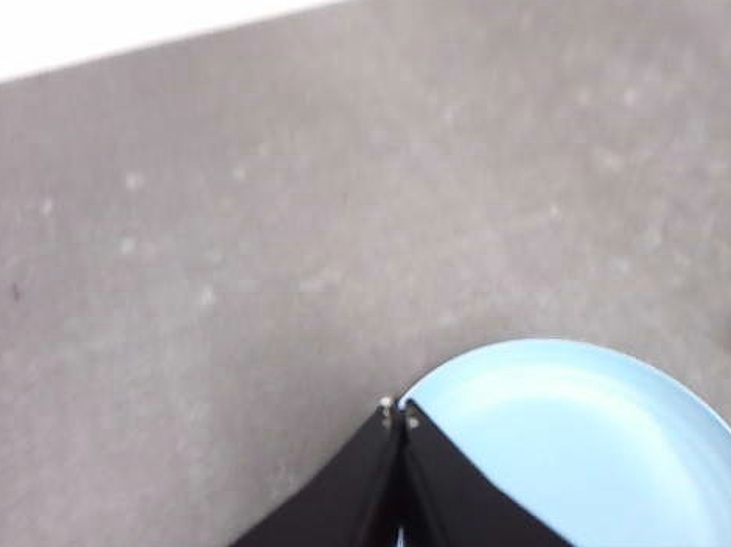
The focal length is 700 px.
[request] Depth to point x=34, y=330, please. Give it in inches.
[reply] It's roughly 18.6 inches from the lens.
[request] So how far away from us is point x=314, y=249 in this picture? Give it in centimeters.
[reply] Approximately 51.0 centimeters.
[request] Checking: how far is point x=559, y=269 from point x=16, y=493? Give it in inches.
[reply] Straight line: 14.0 inches.
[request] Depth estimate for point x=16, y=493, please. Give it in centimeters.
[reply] About 39.4 centimeters from the camera.
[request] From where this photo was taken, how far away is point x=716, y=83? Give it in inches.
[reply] Roughly 24.3 inches from the viewpoint.
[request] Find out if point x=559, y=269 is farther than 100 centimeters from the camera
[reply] No
